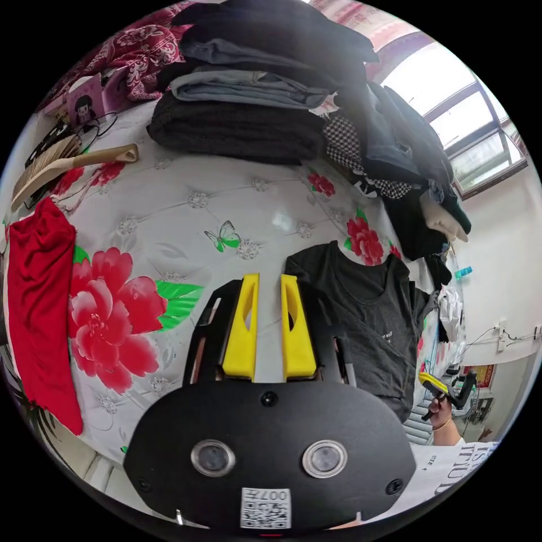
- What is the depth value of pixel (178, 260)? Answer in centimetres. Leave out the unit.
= 19.2
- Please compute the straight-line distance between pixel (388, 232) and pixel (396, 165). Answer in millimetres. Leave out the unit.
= 247
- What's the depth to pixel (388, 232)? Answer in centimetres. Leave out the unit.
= 42.1
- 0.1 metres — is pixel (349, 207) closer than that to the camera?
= No
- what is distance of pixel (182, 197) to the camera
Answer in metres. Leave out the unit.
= 0.211
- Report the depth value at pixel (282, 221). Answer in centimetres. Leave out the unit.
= 27.0
